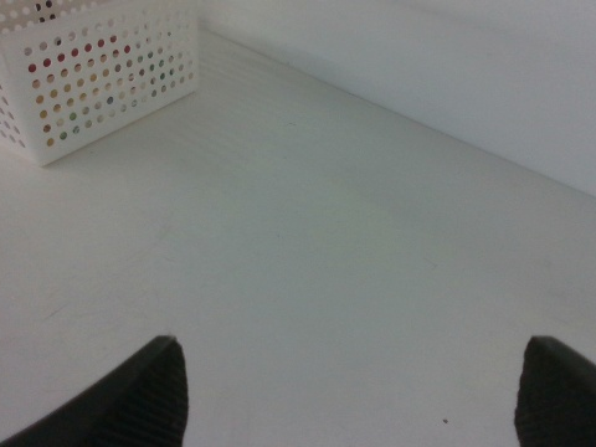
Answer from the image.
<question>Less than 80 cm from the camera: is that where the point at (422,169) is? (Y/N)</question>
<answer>Y</answer>
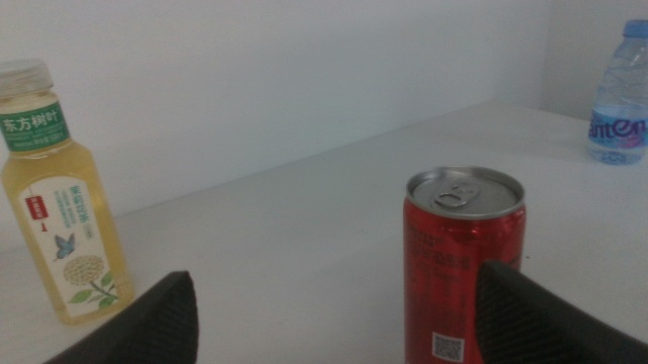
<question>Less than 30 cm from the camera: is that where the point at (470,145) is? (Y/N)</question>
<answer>N</answer>
